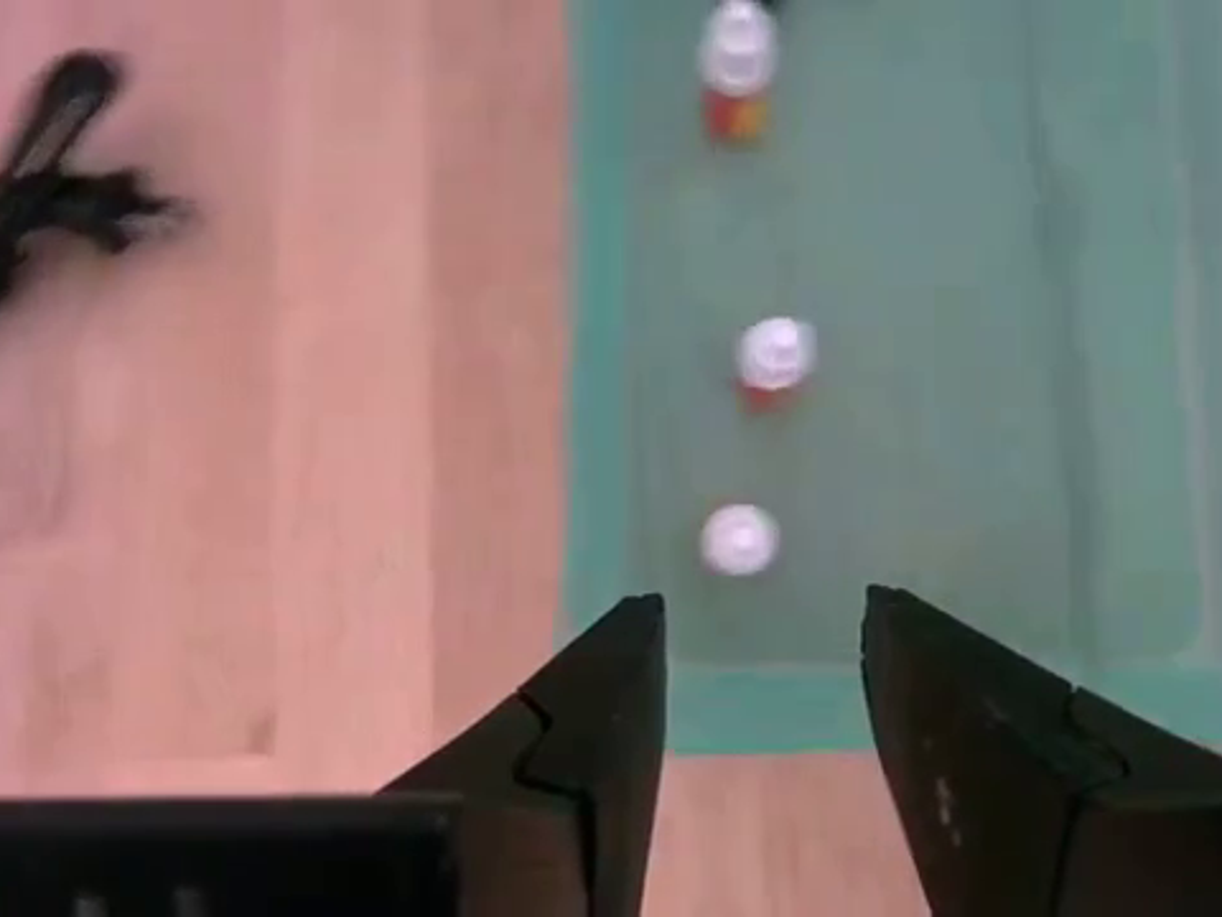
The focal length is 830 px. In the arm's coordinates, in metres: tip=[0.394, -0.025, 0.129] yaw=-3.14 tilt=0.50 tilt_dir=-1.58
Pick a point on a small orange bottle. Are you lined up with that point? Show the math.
Small orange bottle: pixel (739, 42)
Where the gripper would land: (713, 600)
Error right in the picture: about 0.006 m
Error up in the picture: about 0.160 m
Picture right, in the arm's axes = (cos(yaw), sin(yaw)) = (cos(-3.14), sin(-3.14)) = (-1.000, -0.002)
Picture up, in the arm's axes = (-sin(yaw), cos(yaw)) = (0.002, -1.000)
Move = error right * picture right + error up * picture up = 0.006 * (-1.000, -0.002) + 0.160 * (0.002, -1.000) = (-0.006, -0.160) m
New position = tip + move = (0.394, -0.025) + (-0.006, -0.160) = (0.388, -0.185) m
Distance to move = sqrt((-0.006)^2 + (-0.160)^2) = 0.160 m
Lined up (within 0.02 m)? 0.160 >= 0.02, so no
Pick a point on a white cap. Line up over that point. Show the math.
White cap: pixel (739, 531)
Where the gripper would land: (713, 600)
Error right in the picture: about 0.006 m
Error up in the picture: about 0.020 m
Picture right, in the arm's axes = (cos(yaw), sin(yaw)) = (cos(-3.14), sin(-3.14)) = (-1.000, -0.002)
Picture up, in the arm's axes = (-sin(yaw), cos(yaw)) = (0.002, -1.000)
Move = error right * picture right + error up * picture up = 0.006 * (-1.000, -0.002) + 0.020 * (0.002, -1.000) = (-0.006, -0.020) m
New position = tip + move = (0.394, -0.025) + (-0.006, -0.020) = (0.388, -0.045) m
Distance to move = sqrt((-0.006)^2 + (-0.020)^2) = 0.021 m
Lined up to begin with (within 0.02 m)? 0.021 >= 0.02, so no
